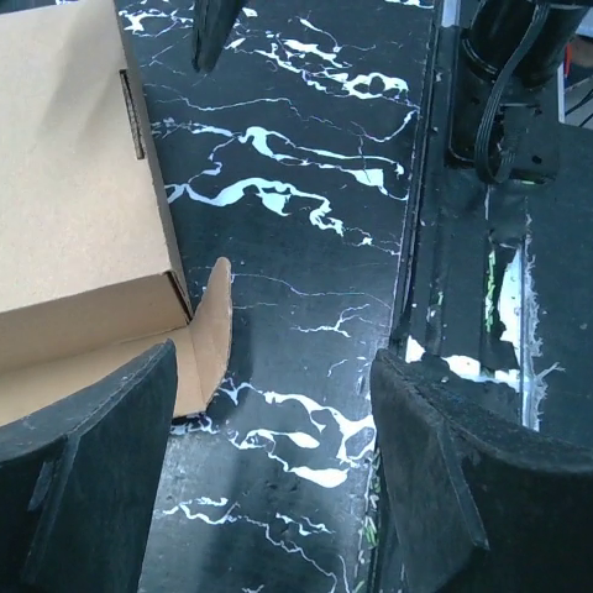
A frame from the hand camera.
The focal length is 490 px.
How much reach is still needed along the approach axis to get level with the box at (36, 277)? A rough figure will do. Tell me briefly. About 6 cm along the axis.
To get my fingers lined up with the box, which way and how far do I move sideways? A rough figure will do. Tell me briefly. 10 cm left or so.
